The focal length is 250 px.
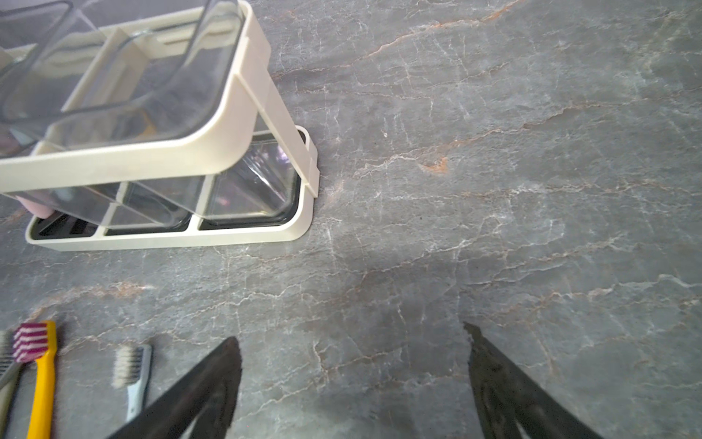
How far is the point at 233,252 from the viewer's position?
0.580 feet

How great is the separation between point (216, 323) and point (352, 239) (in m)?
0.10

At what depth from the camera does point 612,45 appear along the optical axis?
7.59 inches

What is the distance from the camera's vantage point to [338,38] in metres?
0.25

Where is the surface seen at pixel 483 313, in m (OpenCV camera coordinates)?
(0.072, 0.052, 0.137)

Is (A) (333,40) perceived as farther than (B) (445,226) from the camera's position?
Yes

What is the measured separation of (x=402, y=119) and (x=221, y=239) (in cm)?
16.0

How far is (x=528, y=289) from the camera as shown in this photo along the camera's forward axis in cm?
13.8

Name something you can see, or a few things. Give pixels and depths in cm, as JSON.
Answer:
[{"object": "light-looking toothbrush holder", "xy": [132, 162], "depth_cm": 9.2}]

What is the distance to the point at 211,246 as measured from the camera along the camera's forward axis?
0.597 ft

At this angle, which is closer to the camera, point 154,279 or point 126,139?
point 126,139

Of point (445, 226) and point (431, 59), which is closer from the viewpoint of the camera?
point (445, 226)

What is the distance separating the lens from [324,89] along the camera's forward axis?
0.23m

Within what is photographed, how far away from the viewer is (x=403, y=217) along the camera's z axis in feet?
0.55

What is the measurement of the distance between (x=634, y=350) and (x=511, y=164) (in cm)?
11.0

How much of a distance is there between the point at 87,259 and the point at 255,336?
16.3cm

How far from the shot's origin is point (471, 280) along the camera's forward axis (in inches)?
5.67

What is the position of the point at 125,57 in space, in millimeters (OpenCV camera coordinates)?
(-115, -73, 124)
